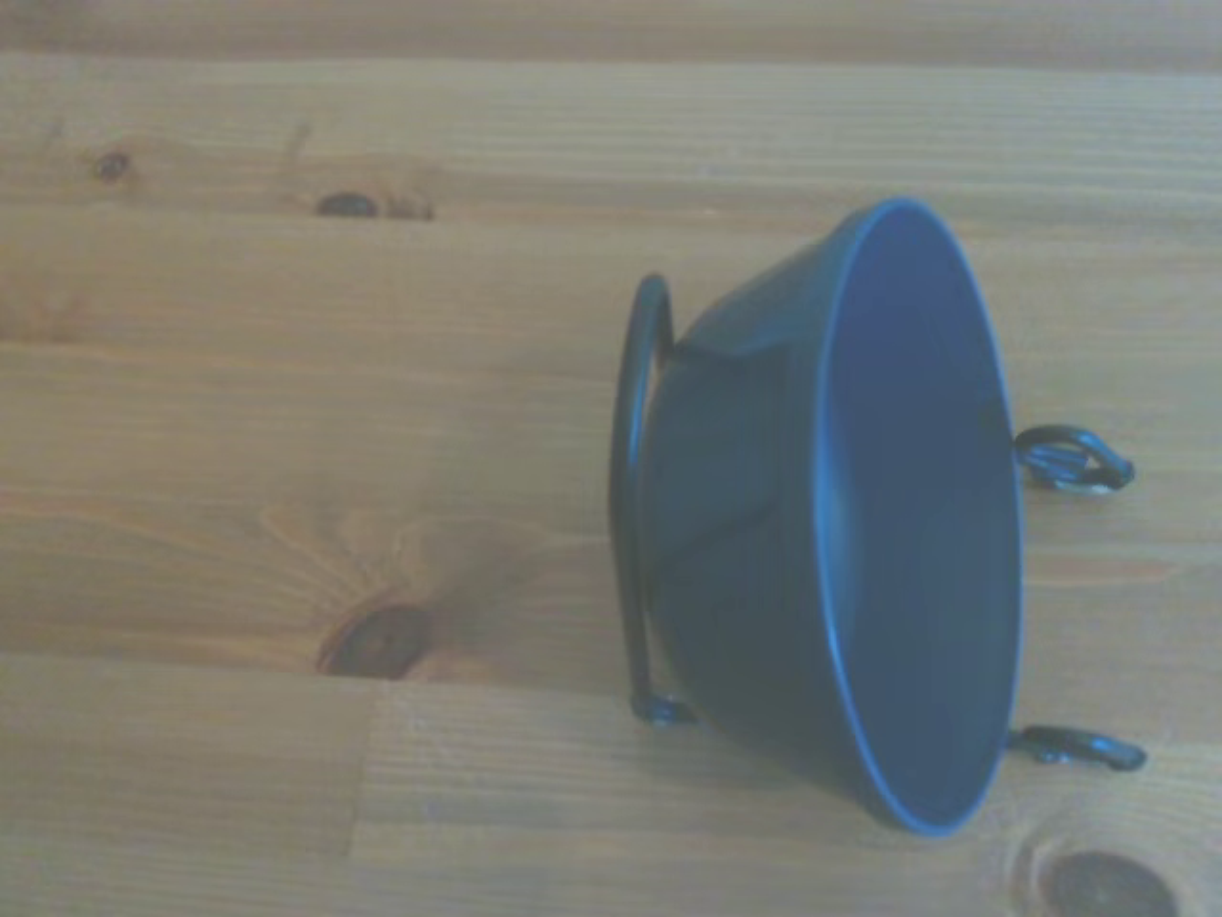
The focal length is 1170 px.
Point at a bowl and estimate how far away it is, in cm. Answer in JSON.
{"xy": [841, 518], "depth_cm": 31.6}
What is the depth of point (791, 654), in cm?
21.1
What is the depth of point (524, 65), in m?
0.374
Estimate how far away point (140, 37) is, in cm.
38.8
